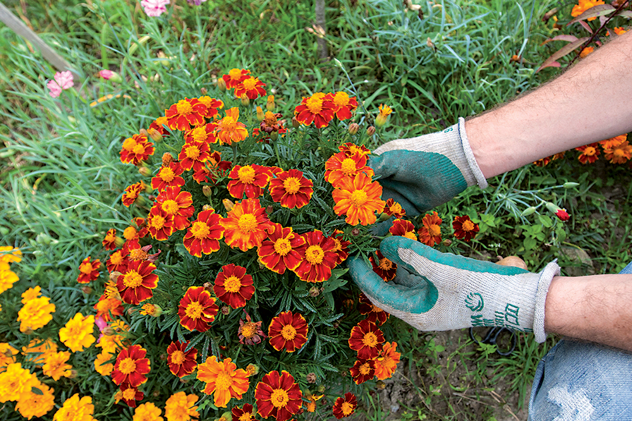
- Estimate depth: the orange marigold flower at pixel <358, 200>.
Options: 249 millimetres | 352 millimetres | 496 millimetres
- 496 millimetres
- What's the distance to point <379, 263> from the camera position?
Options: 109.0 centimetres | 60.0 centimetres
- 60.0 centimetres
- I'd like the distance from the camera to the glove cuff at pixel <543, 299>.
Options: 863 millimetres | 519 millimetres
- 519 millimetres
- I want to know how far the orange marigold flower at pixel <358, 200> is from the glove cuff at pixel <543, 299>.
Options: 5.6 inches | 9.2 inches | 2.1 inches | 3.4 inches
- 9.2 inches
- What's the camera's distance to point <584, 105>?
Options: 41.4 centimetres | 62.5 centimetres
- 62.5 centimetres
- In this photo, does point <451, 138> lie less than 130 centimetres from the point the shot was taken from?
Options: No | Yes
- Yes
